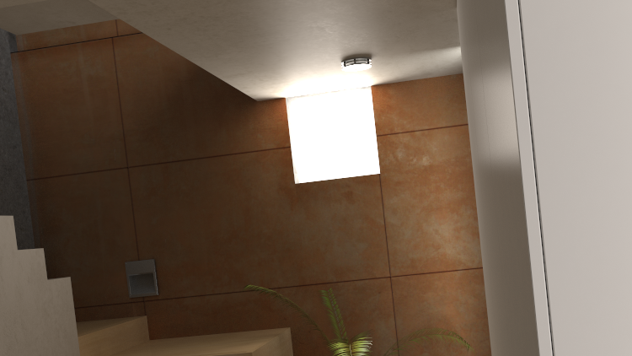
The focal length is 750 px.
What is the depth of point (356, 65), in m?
4.292
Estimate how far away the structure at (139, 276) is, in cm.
544.3
